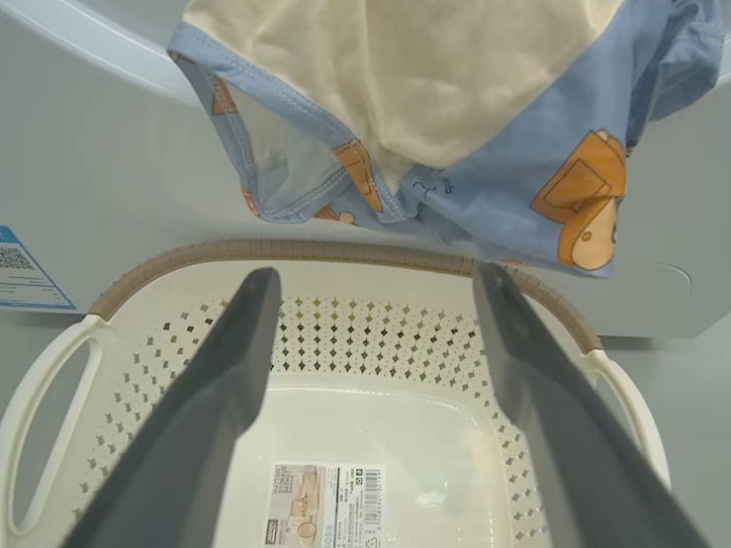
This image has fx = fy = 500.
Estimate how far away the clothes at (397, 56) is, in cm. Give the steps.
True span ≈ 20.0 cm
Opposite edges: (169, 55), (721, 58)
Span in the image = √((721 − 169)² + (58 − 55)²) = 552 px
Distance from the camera = focal length × true span ÷ span in the image = 500 × 20.0 ÷ 552 = 18.1 cm
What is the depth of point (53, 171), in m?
0.26
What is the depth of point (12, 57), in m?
0.21
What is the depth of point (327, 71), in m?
0.19
